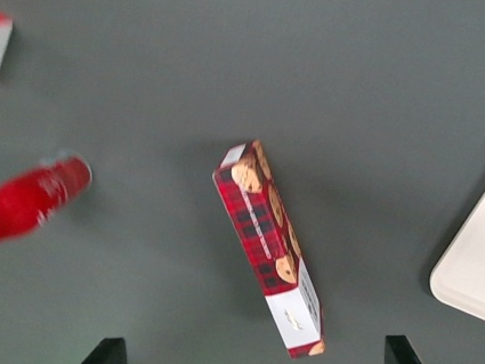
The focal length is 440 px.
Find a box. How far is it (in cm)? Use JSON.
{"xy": [242, 178], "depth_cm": 42.3}
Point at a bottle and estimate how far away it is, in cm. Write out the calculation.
Pixel: (24, 202)
Endpoints: (2, 183), (27, 232)
Span in pixels = sqrt((27 - 2)**2 + (232 - 183)**2) = 55 px
Physical span ~ 5.0 cm
Distance from the camera = focal length * physical span / span in pixels = 440 * 5.0 / 55 = 40.0 cm
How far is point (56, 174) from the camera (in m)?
0.451
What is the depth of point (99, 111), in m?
0.485
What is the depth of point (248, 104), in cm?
47.9
